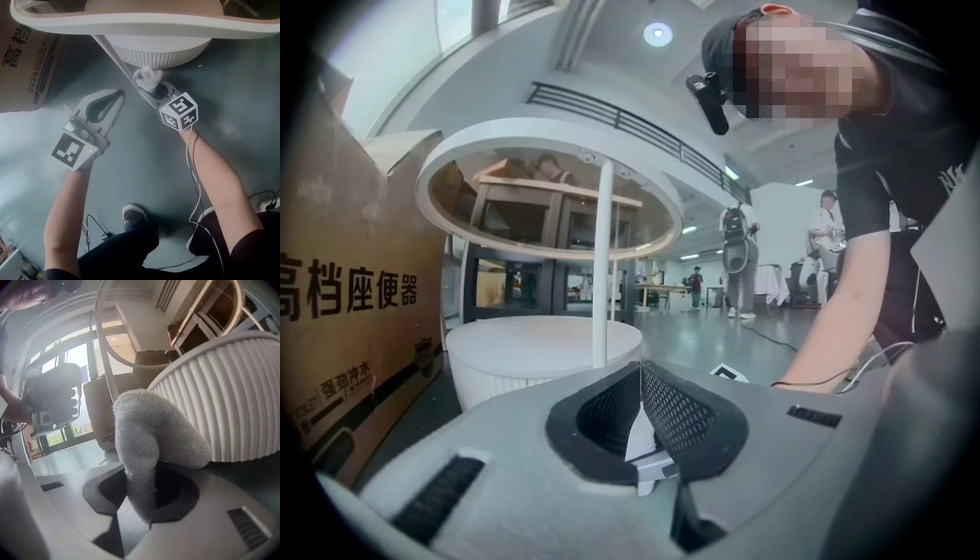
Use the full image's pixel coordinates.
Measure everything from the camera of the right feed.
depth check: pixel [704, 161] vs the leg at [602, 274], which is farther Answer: Pixel [704, 161].
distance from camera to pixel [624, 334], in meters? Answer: 0.384 m, roughly.
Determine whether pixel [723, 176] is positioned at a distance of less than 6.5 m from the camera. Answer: Yes
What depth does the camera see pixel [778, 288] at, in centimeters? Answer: Pixel [778, 288] sits about 166.9 cm away.
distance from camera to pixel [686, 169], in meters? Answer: Depth: 2.817 m.
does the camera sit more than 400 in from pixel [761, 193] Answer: No
